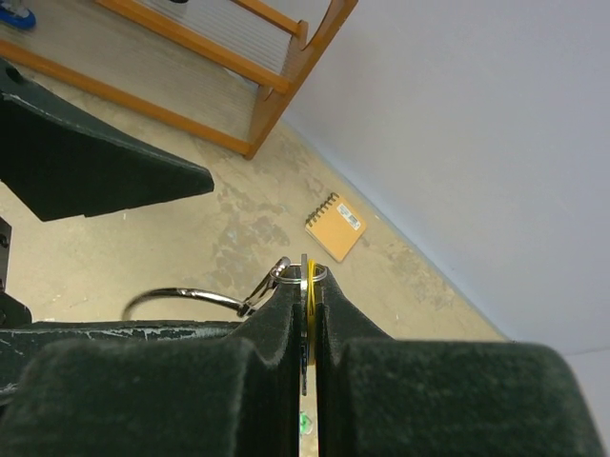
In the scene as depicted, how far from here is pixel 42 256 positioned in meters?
0.40

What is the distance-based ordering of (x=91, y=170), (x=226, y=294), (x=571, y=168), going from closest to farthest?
(x=91, y=170) < (x=226, y=294) < (x=571, y=168)

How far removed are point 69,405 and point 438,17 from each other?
0.58m

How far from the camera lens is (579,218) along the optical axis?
1.815 ft

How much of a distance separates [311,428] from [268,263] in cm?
22.2

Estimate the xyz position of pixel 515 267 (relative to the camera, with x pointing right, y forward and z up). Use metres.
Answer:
(0.361, 0.659, -0.059)

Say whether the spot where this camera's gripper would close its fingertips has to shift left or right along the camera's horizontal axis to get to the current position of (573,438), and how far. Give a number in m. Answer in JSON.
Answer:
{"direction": "right", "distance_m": 0.022}

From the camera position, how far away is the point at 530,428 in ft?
0.10

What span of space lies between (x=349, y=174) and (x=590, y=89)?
0.37m

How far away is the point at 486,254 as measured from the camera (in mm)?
671

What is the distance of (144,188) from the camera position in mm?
167

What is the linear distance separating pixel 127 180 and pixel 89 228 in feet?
1.06

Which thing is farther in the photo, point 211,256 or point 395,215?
point 395,215

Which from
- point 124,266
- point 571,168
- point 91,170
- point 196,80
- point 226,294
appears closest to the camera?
point 91,170

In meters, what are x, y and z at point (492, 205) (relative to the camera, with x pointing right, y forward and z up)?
(0.296, 0.610, 0.047)

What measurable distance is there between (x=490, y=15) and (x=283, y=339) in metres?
0.53

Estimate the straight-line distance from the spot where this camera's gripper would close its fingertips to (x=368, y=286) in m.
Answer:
0.47

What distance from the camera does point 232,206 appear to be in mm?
543

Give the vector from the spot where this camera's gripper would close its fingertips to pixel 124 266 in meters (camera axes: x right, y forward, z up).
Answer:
(-0.217, 0.284, -0.022)

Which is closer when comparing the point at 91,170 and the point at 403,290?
the point at 91,170

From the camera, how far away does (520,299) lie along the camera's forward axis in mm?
695

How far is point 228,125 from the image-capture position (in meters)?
0.60

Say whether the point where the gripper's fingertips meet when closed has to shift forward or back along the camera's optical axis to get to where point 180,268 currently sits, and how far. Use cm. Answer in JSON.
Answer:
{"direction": "forward", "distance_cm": 31.7}

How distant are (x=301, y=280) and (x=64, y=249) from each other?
1.289 feet

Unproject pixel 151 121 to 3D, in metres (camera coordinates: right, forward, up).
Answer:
(-0.230, 0.533, 0.161)

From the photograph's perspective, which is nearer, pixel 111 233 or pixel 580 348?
pixel 111 233

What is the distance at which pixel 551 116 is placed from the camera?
0.49m
